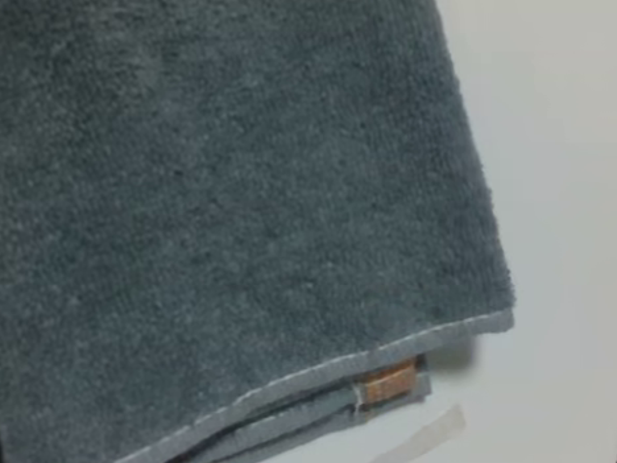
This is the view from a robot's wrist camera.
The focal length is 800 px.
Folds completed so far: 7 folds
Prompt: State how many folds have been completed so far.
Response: 7 folds have been completed so far.

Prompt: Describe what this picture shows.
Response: A folded dark blue-grey cloth with a lighter stitched hem and a small orange-brown tag lies on a plain whitish surface.

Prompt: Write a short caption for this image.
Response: A folded grey towel-like cloth on a pale surface.

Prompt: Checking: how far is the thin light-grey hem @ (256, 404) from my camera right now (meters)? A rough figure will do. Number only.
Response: 0.20

